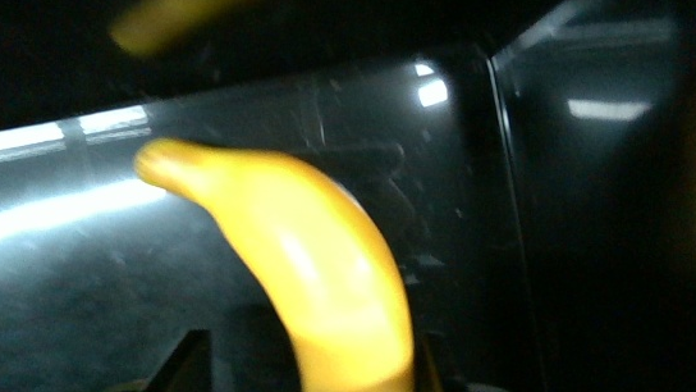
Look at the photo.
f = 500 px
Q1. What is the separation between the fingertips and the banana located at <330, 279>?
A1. 4.8 centimetres

